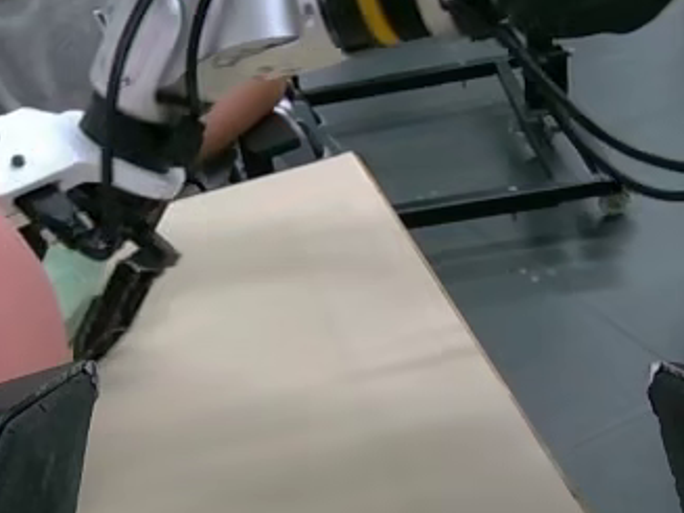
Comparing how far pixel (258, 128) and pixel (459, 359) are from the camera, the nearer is pixel (459, 359).
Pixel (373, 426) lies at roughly 0.367 metres from the camera.
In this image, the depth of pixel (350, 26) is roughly 0.372 metres.
